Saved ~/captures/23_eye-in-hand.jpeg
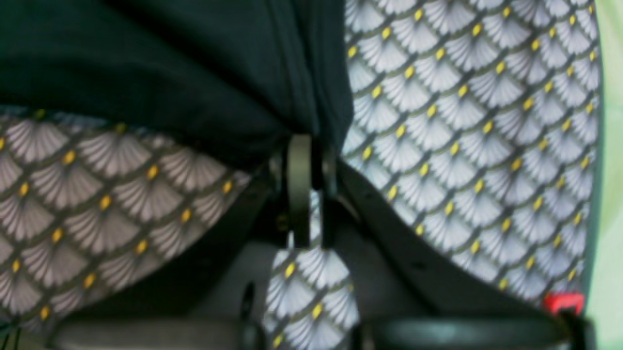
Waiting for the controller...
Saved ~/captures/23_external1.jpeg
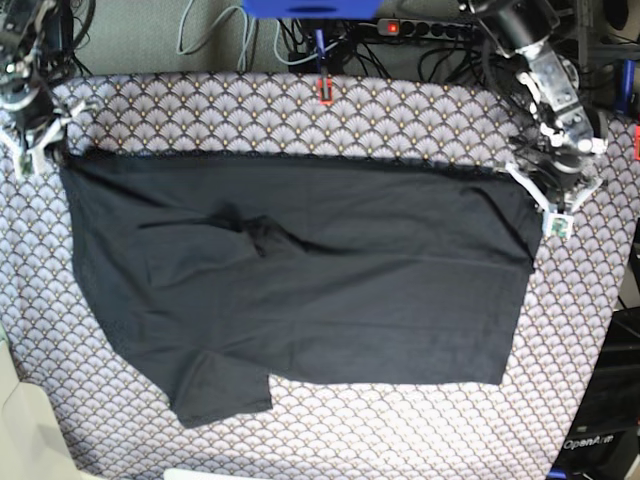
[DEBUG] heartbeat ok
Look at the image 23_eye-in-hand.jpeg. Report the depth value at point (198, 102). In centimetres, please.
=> 12.7
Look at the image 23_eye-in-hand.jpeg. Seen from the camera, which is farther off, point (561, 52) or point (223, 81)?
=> point (561, 52)
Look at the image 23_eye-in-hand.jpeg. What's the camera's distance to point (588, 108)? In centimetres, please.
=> 19.3
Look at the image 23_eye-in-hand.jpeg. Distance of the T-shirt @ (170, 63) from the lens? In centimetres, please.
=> 12.5
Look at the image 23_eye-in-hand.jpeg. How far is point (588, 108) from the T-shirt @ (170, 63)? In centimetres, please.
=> 27.8
